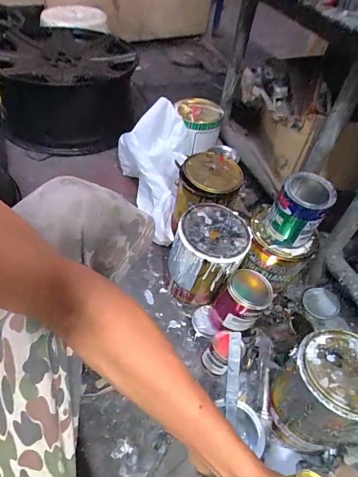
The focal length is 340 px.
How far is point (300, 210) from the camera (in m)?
0.679
